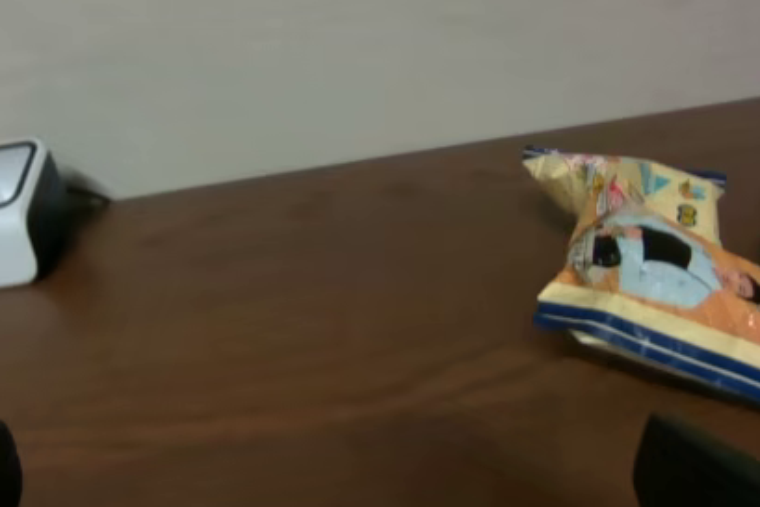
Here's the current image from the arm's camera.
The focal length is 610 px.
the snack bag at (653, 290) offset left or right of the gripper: 15.3 cm to the right
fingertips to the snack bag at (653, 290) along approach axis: 17.5 cm
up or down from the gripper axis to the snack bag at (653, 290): down
